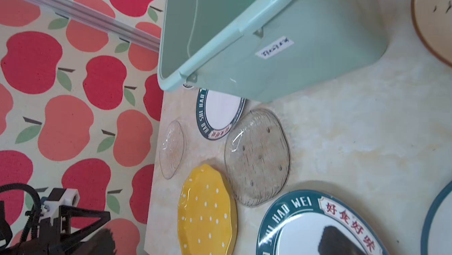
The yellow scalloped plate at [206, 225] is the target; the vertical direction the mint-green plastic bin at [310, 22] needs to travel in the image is down.
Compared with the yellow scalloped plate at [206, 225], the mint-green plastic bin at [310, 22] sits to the right in the photo.
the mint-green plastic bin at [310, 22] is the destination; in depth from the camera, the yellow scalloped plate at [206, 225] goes closer
